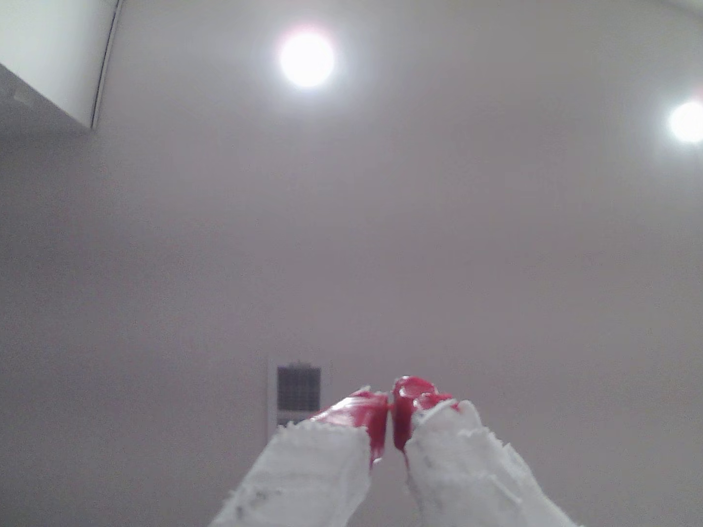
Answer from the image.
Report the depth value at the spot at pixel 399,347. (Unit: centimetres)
129.3 centimetres.

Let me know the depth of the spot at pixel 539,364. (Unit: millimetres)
1304 millimetres.

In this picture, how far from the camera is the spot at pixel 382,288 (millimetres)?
1300 millimetres.

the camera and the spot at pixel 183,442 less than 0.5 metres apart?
No.

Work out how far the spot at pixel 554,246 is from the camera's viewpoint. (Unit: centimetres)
132.5 centimetres.

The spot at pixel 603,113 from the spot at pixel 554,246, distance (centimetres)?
38.2 centimetres.

